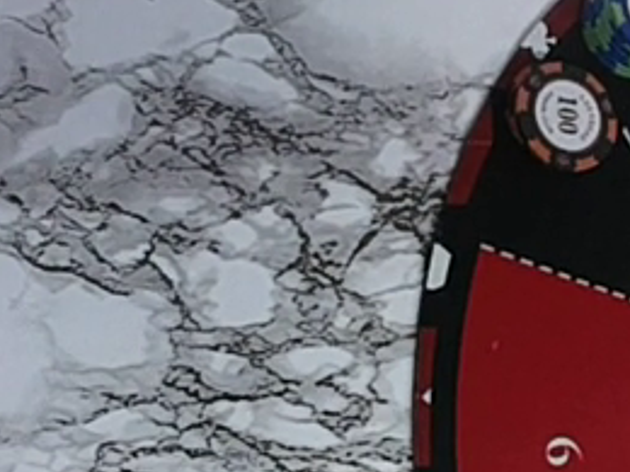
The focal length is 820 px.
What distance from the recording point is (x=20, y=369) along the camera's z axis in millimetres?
237

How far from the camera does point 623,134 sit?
0.290 meters

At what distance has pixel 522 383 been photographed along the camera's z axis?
26.4 centimetres

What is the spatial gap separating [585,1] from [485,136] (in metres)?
0.076

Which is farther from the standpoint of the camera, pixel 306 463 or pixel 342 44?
pixel 342 44

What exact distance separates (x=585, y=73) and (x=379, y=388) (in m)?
0.133

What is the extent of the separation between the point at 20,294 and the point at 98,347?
2.9 centimetres

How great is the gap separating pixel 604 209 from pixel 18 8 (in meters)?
0.217

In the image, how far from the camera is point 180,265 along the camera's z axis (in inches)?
9.94

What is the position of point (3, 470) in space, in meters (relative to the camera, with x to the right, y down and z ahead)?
(-0.096, 0.070, 0.231)

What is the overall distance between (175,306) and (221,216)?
3.2cm

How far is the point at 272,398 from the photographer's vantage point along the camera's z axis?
0.250 m

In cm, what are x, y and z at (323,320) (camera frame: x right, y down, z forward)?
(0.3, 2.7, 25.8)

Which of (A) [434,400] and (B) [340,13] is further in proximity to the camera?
(B) [340,13]

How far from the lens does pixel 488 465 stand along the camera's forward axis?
0.841 feet

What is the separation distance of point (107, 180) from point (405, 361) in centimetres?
11.1

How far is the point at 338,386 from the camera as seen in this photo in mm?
255

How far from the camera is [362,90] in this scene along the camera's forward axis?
0.901 ft

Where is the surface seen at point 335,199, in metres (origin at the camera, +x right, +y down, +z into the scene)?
(0.007, -0.012, 0.266)

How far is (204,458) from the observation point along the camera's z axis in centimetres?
24.3
